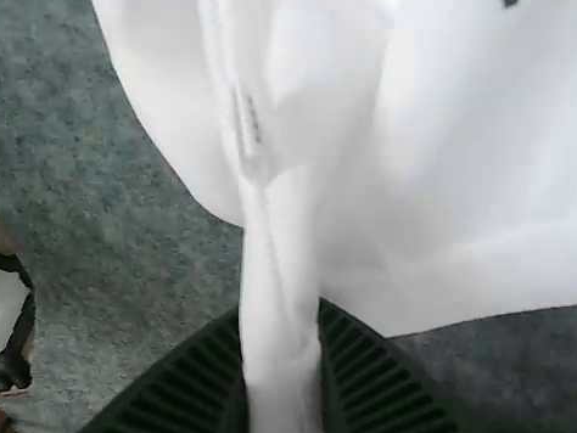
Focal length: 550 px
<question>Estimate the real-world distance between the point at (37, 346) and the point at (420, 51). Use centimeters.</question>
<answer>About 20.8 centimeters, straight-line.</answer>
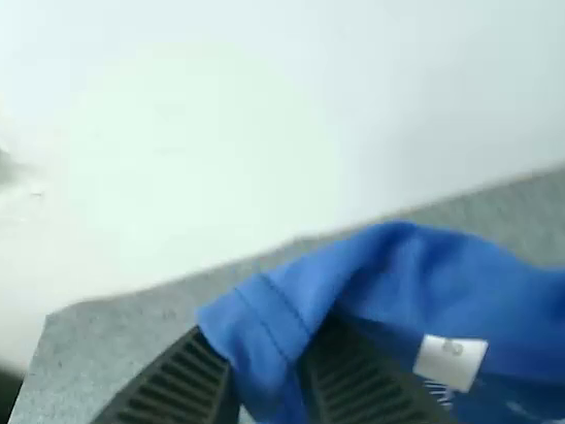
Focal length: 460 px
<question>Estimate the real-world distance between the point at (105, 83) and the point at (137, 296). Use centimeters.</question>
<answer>About 31.0 centimeters, straight-line.</answer>
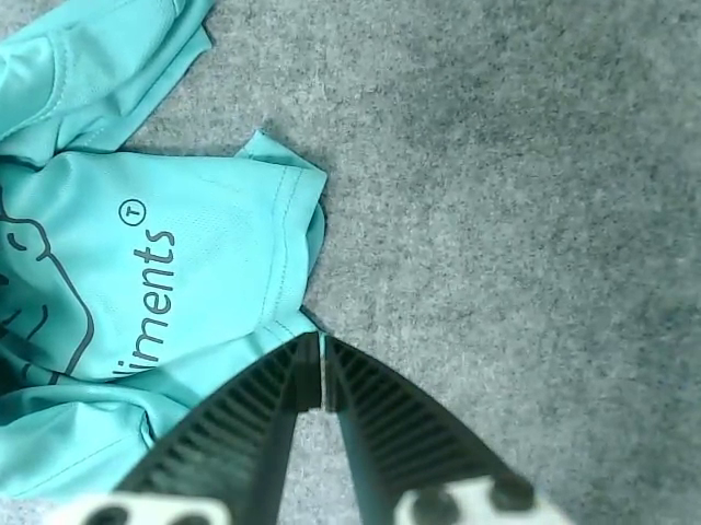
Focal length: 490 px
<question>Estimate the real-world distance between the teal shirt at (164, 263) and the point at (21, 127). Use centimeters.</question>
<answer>About 7.4 centimeters, straight-line.</answer>
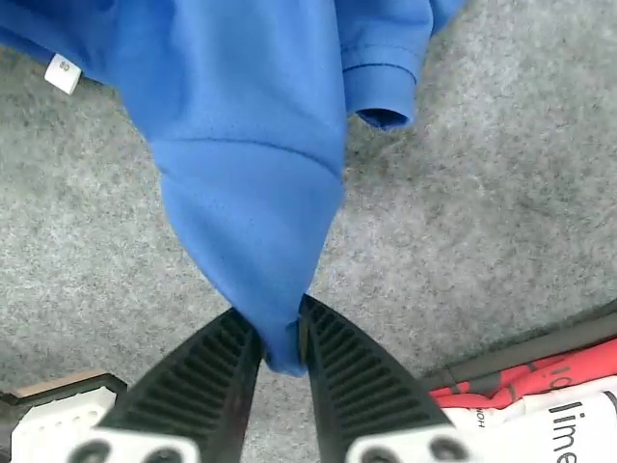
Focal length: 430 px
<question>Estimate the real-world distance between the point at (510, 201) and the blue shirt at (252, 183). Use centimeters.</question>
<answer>About 17.5 centimeters, straight-line.</answer>
